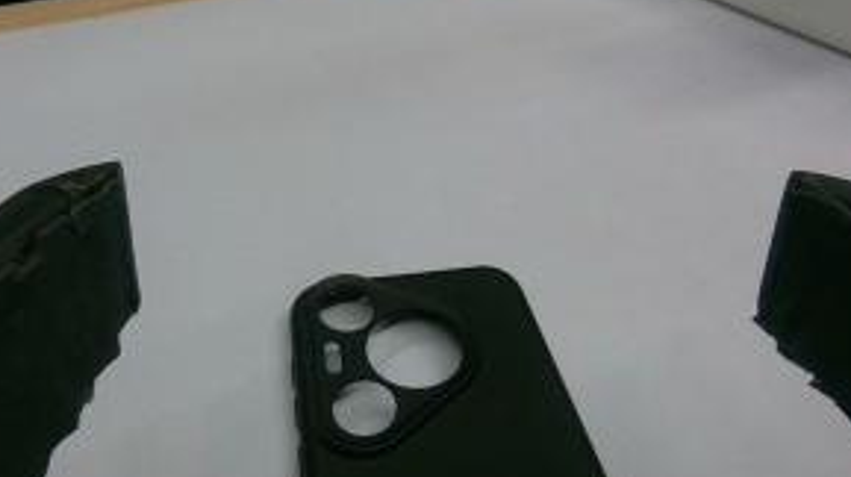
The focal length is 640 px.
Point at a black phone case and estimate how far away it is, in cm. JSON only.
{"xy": [481, 454], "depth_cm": 16.6}
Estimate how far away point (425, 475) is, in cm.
16.0
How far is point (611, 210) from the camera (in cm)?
26.3
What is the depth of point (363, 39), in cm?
38.3
